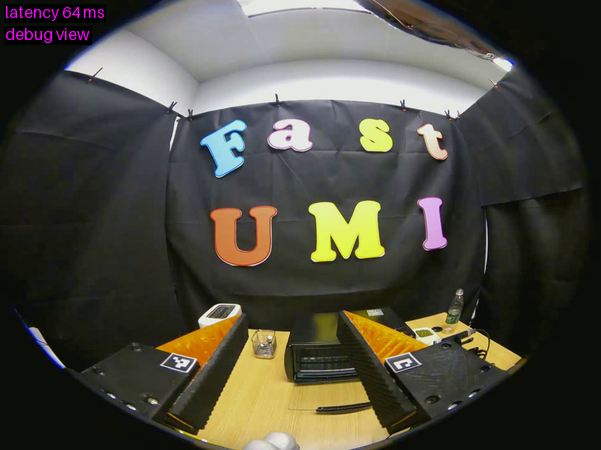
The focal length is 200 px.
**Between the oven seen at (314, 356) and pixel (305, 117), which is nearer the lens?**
The oven seen at (314, 356)

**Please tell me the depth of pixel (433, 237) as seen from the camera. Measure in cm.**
80.1 cm

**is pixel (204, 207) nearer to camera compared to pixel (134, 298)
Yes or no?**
No

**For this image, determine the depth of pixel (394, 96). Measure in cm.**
98.6 cm

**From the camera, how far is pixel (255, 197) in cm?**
86.4 cm

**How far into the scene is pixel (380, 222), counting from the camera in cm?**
83.5 cm

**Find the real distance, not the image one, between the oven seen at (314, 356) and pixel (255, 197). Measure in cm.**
74.5 cm

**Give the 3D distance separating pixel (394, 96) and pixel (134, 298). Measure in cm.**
191.3 cm

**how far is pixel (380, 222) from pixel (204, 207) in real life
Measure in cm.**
80.2 cm

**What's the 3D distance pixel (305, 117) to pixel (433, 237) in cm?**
94.6 cm

